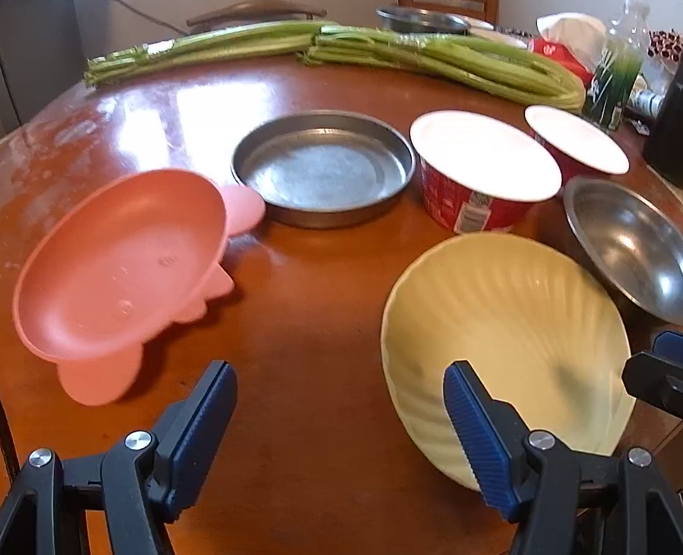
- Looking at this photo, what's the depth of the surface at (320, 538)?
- Around 126 mm
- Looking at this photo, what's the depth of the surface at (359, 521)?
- Around 131 mm
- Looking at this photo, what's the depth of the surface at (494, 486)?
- Around 70 mm
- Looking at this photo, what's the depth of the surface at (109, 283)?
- Around 195 mm
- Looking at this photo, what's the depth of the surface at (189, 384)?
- Around 167 mm
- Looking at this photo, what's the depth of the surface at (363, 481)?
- Around 143 mm
